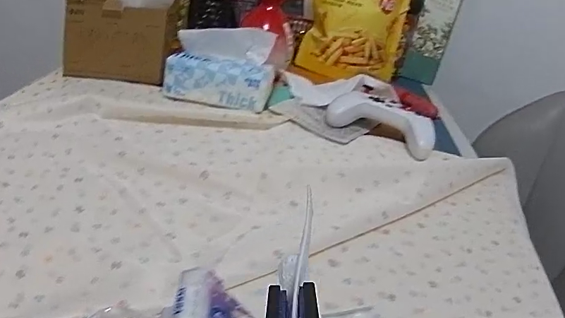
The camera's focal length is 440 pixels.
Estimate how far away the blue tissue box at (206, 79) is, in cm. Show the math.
Physical size ≈ 14.4 cm
Edge pixels: (163, 73), (271, 90)
Size in the image = √((271 − 163)² + (90 − 73)²) = 109 px
Distance from the camera = focal length × physical size ÷ size in the image = 440 × 14.4 ÷ 109 = 58.1 cm
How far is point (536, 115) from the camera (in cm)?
64.3
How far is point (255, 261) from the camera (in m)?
0.320
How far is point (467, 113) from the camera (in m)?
1.028
